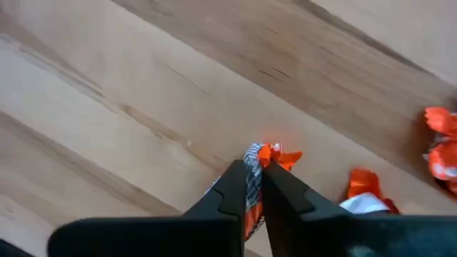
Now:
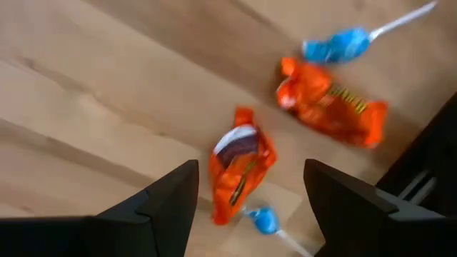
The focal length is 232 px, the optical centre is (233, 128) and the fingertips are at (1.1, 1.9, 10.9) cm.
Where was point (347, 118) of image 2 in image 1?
out of view
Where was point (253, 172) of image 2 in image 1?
out of view
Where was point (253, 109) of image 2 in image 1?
[377, 174]
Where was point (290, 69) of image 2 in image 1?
[442, 122]
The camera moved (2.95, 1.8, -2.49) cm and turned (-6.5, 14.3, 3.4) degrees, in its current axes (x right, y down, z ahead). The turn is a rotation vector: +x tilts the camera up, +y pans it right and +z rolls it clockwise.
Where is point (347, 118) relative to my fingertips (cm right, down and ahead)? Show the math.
Same point in image 1: out of view, so can't triangulate
Depth ≈ 14.5 cm
Right of the camera = (x - centre x) · depth / focal length = (347 - 233) · 14.5 / 232 = 7.1 cm
Down from the camera = (y - centre y) · depth / focal length = (118 - 128) · 14.5 / 232 = -0.6 cm
From the fingertips = (right, down, depth) - fingertips = (7.1, -0.6, 14.5) - (1.1, 1.9, 10.9) = (6.0, -2.5, 3.6) cm
Is that point where the fingertips would close? no
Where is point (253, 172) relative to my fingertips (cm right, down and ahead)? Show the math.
Same point in image 1: out of view, so can't triangulate
Depth ≈ 14.7 cm
Right of the camera = (x - centre x) · depth / focal length = (253 - 233) · 14.7 / 232 = 1.3 cm
Down from the camera = (y - centre y) · depth / focal length = (172 - 128) · 14.7 / 232 = 2.8 cm
From the fingertips = (right, down, depth) - fingertips = (1.3, 2.8, 14.7) - (1.1, 1.9, 10.9) = (0.2, 0.9, 3.8) cm
Is that point where the fingertips would close? no
